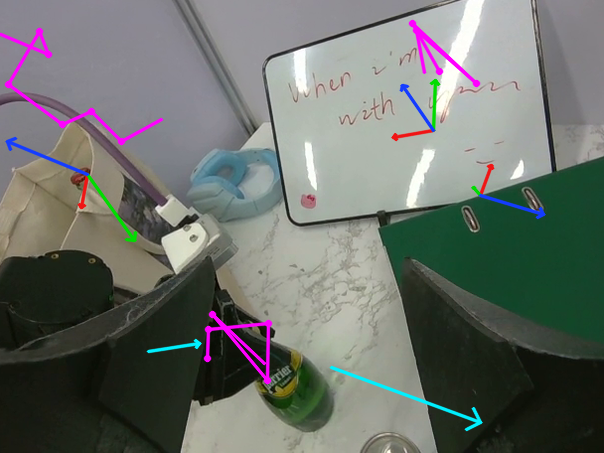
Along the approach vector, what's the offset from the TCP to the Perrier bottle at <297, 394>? ~1.5 in
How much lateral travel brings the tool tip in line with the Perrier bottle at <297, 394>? 0.5 in left
